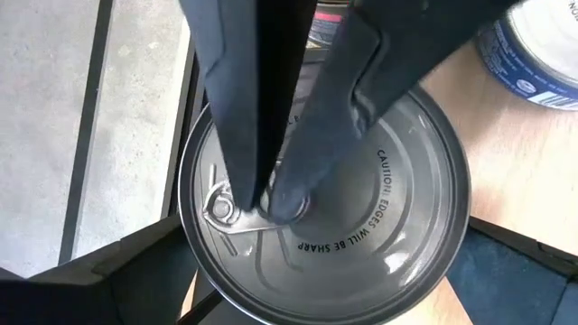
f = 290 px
In the image, to point at the single tin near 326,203, up or down for the end effector?
=> up
Quick one: depth of the single tin, in inches? Round it.
=> 3
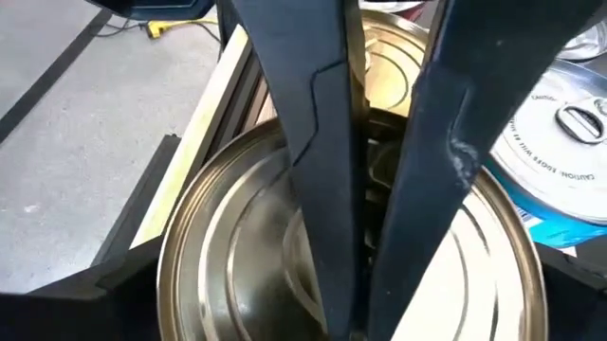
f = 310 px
Quick one: depth of the gold-lidded round tin near 256,251, in inches? Round it.
=> 3
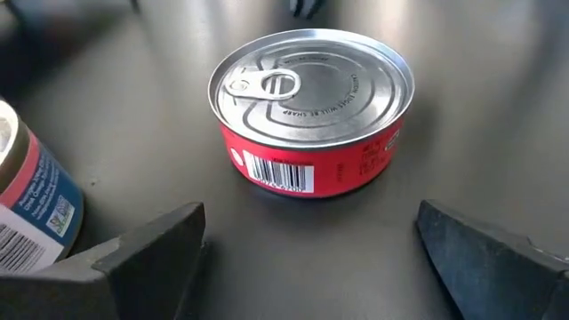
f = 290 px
Quick one: depth of the silver pull-tab lid, in inches? Round it.
=> 4
